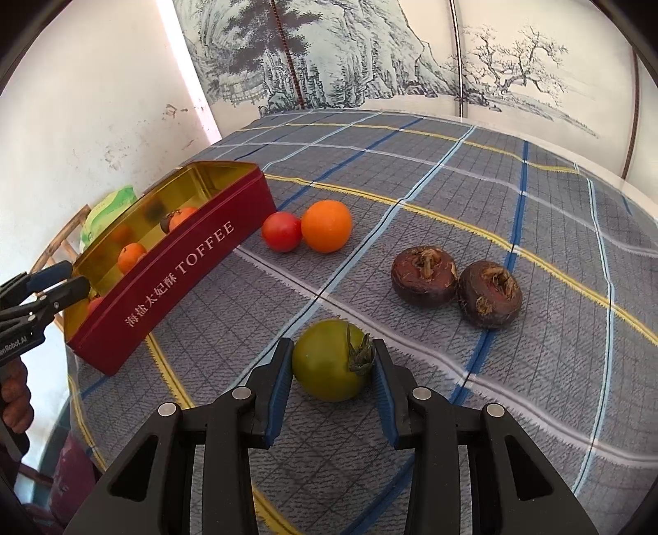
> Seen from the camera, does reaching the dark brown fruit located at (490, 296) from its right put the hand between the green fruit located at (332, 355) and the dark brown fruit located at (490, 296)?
No.
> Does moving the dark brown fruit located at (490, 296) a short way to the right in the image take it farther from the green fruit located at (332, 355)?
Yes.
